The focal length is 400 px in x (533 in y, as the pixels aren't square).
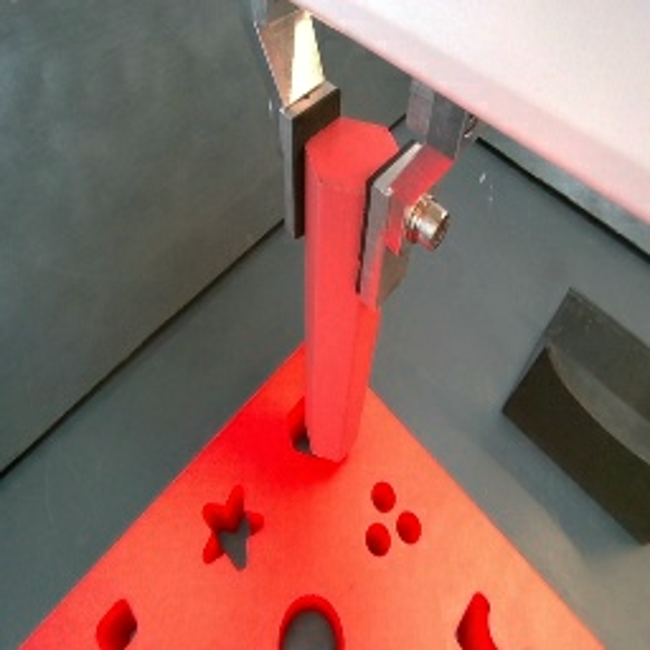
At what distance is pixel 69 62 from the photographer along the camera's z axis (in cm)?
29.2

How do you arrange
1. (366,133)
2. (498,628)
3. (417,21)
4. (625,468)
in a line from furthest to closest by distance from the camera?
1. (625,468)
2. (498,628)
3. (366,133)
4. (417,21)

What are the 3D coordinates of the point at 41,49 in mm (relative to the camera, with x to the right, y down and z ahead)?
(-197, -150, 282)

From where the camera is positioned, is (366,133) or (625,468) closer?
(366,133)

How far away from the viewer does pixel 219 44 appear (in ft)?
1.162

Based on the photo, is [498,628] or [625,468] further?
[625,468]

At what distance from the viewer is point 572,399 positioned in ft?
0.895

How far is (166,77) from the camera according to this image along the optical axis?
1.082ft

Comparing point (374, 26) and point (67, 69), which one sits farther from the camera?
point (67, 69)

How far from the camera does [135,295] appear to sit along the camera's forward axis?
0.329 m

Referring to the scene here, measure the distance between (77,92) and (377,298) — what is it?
0.287 metres

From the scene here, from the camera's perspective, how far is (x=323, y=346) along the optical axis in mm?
172

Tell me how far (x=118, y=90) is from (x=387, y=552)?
321mm

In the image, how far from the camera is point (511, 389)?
0.340m

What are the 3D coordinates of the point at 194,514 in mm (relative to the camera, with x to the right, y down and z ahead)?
(-73, 83, 236)

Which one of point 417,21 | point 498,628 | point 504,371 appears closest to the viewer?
point 417,21

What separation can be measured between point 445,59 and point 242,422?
221 mm

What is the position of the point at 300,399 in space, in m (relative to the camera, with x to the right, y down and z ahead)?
(-0.011, 0.037, 0.274)

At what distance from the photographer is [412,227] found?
0.113 m

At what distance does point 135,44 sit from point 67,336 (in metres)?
0.182

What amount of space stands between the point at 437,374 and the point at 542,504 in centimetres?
10.6

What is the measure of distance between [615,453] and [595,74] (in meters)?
0.276

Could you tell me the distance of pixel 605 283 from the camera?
0.398m
